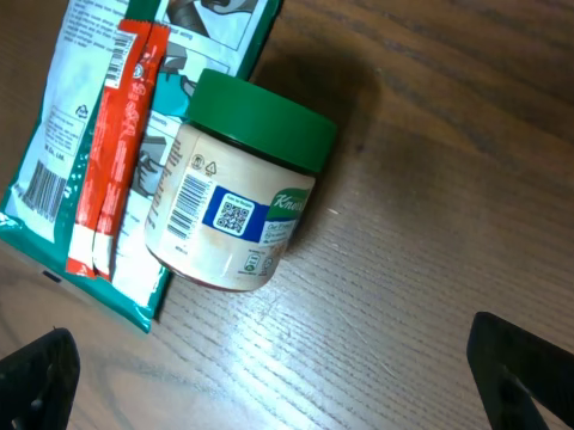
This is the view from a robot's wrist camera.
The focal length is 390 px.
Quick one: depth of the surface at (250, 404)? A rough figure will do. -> 9 in.
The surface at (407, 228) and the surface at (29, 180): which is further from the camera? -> The surface at (29, 180).
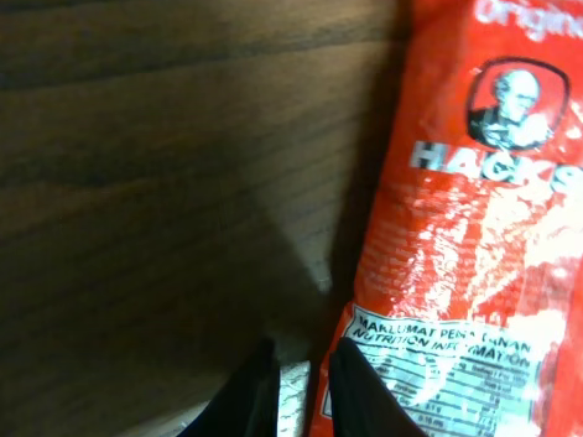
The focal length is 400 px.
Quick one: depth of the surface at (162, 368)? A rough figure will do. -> 4 in.
